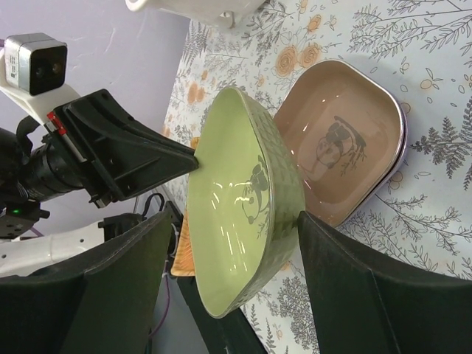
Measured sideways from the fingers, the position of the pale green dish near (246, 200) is 10 millimetres right.
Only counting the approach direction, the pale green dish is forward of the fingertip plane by 57 millimetres.
